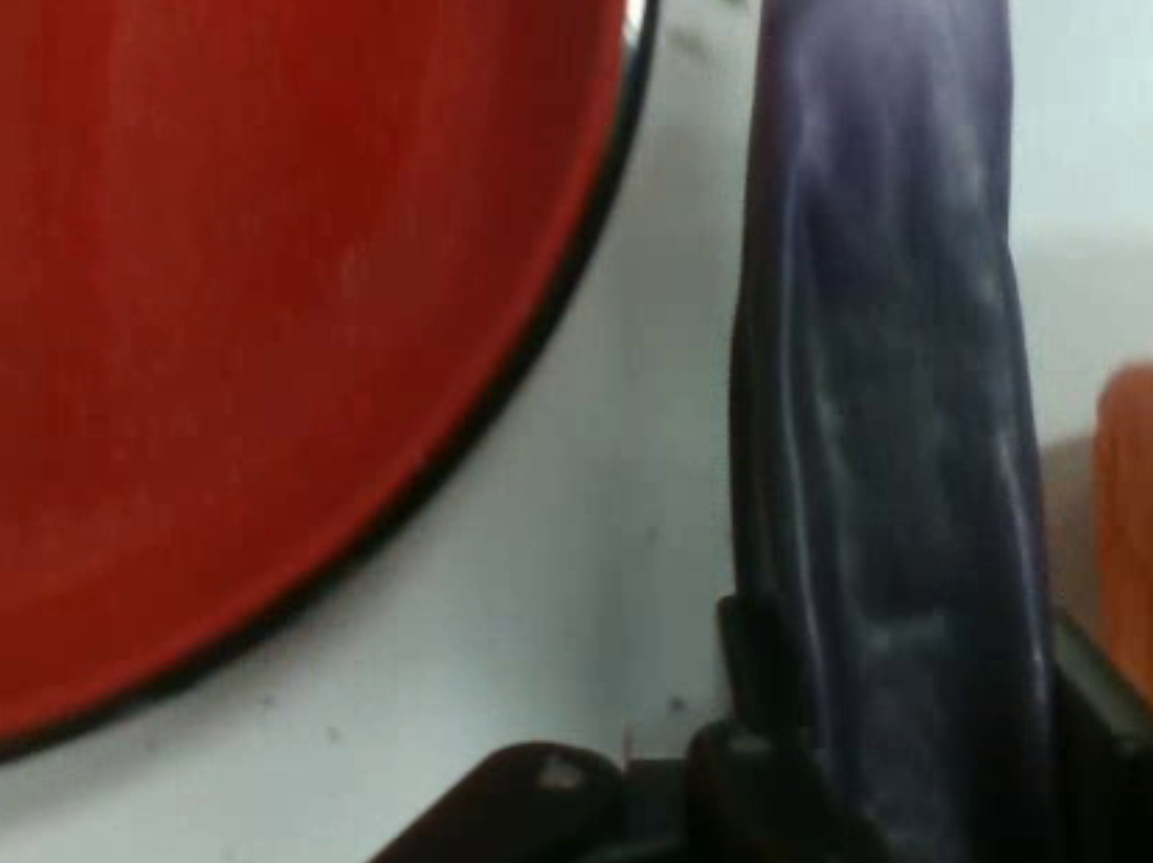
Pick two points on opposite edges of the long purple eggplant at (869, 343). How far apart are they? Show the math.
True span ≈ 2.9 cm
Opposite edges: (734, 353), (1023, 333)
Span in pixels = sqrt((1023 - 734)^2 + (353 - 333)^2) = 290 px
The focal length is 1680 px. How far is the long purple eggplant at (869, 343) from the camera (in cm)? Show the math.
Depth = focal length * true span / span in pixels = 1680 * 2.9 / 290 = 16.8 cm
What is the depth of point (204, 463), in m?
0.254
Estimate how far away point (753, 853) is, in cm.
11.5
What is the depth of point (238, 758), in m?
0.256
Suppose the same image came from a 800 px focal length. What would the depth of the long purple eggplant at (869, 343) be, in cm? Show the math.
Depth = focal length * true span / span in pixels = 800 * 2.9 / 290 = 8.0 cm
